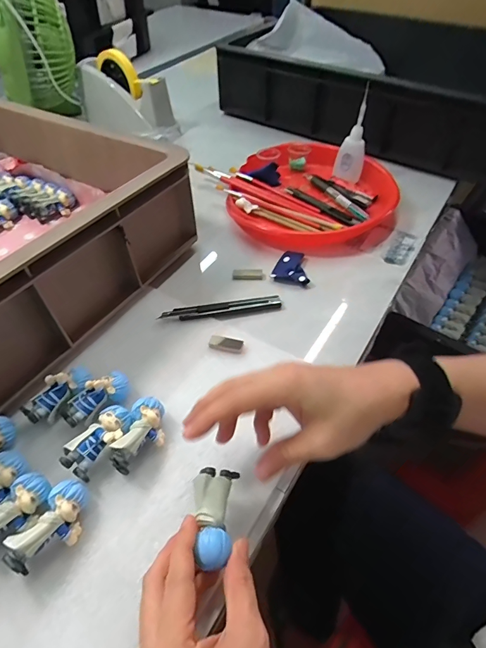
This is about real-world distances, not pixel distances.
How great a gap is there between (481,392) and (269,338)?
0.203 meters

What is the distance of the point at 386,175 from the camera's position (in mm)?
582

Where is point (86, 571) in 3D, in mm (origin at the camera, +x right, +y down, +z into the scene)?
(-111, 174, 274)

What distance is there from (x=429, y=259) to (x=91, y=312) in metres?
0.614

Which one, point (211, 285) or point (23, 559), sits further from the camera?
point (211, 285)

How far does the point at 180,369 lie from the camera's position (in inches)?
15.47

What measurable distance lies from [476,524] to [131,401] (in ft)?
4.056

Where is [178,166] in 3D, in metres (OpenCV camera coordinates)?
(-0.071, -0.173, 0.426)

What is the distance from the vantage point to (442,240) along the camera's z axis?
0.763 meters

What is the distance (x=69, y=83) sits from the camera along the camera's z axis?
72.8 cm

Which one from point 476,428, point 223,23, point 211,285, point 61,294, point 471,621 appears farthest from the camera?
point 223,23

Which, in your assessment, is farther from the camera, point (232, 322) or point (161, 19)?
point (161, 19)

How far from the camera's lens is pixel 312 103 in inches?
26.58

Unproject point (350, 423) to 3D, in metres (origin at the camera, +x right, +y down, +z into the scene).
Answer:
(0.069, 0.064, 0.249)

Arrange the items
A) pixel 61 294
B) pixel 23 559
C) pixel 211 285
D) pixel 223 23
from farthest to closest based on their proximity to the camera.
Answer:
pixel 223 23
pixel 211 285
pixel 61 294
pixel 23 559

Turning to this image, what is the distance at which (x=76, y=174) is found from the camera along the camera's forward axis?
0.542m

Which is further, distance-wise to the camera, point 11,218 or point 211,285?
point 11,218

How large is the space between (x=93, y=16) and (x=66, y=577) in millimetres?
1146

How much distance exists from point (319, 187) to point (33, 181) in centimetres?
43.2

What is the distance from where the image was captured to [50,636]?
25.1 cm

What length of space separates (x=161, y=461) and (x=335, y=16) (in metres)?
1.146

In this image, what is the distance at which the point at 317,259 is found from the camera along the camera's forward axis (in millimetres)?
493

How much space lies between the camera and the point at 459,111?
625 millimetres
